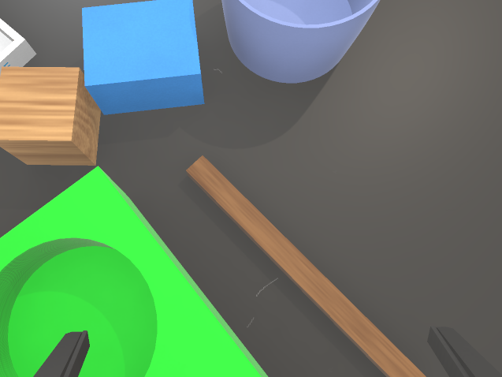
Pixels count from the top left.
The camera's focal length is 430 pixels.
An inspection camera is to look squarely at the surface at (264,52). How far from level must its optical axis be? Around 5 deg.
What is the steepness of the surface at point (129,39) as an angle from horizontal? Around 0 deg.
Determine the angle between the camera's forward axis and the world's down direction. Around 15 deg.
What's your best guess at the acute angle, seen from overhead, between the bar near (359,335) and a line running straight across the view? Around 45 deg.
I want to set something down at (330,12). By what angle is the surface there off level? Around 0 deg.
